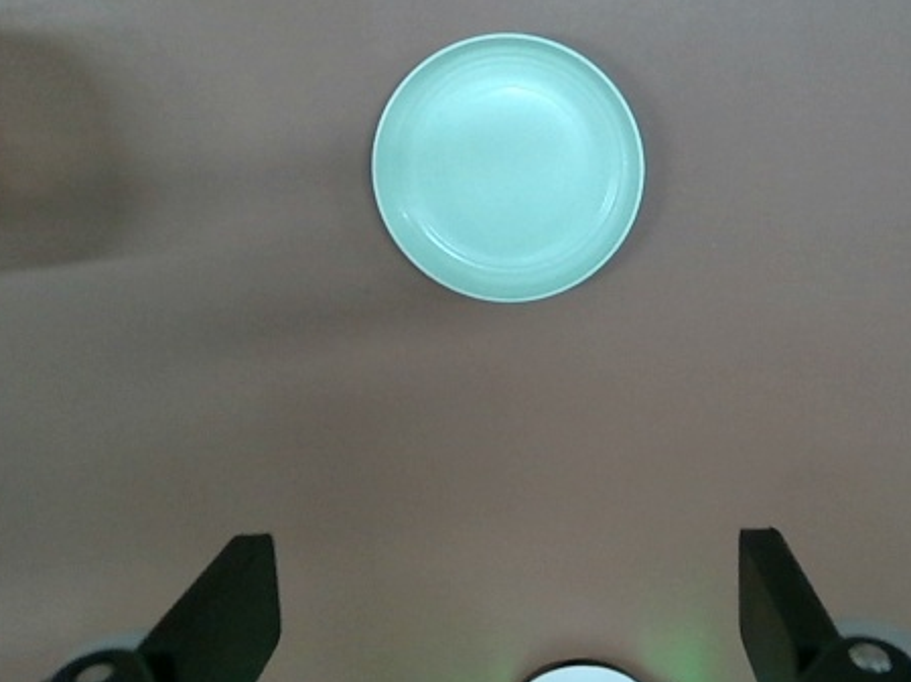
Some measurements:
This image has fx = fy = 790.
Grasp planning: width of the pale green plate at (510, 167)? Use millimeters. 198 millimeters
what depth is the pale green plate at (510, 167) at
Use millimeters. 583 millimeters
